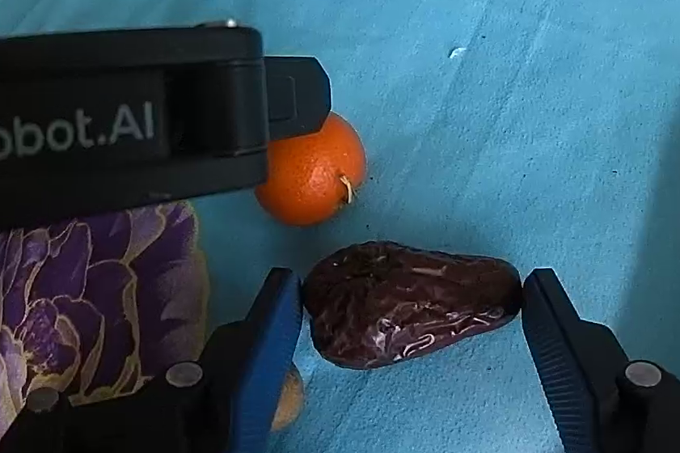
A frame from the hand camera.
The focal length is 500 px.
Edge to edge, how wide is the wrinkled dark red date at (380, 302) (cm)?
2.8 centimetres
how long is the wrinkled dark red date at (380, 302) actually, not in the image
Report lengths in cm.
5.2 centimetres
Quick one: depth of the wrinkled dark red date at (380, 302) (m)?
0.111 metres
